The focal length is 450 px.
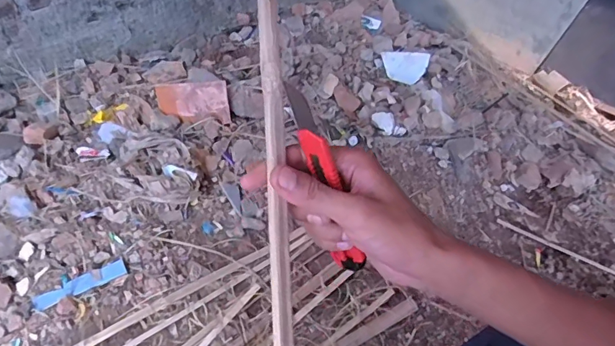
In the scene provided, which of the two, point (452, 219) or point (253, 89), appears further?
point (253, 89)

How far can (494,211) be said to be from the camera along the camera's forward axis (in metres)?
1.163

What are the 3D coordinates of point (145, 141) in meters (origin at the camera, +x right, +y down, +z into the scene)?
(-0.417, -0.082, 1.166)

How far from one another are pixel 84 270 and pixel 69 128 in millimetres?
448

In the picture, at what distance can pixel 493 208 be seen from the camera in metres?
1.168

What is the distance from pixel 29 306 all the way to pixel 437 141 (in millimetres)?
1096

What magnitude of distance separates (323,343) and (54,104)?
100.3 cm

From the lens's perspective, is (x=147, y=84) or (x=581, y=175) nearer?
(x=581, y=175)

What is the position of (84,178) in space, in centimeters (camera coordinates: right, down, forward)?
(-55.1, 1.5, 111.7)

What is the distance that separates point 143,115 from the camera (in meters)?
1.262

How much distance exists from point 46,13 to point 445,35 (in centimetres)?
125.8

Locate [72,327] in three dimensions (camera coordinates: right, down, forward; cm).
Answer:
(-48.7, 32.1, 93.7)

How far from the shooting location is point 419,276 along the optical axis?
33.2cm

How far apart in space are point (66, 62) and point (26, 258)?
659 millimetres

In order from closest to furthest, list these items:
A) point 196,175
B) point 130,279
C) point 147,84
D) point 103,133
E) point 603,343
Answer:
point 603,343, point 130,279, point 196,175, point 103,133, point 147,84

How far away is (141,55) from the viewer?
149.0cm

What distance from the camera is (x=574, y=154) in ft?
4.055

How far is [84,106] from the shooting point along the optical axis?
4.313 ft

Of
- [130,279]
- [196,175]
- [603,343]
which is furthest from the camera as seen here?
[196,175]

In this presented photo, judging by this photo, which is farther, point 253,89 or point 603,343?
point 253,89

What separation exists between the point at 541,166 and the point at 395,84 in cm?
50.2

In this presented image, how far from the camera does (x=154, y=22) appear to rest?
145.6cm

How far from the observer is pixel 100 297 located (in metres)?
0.978
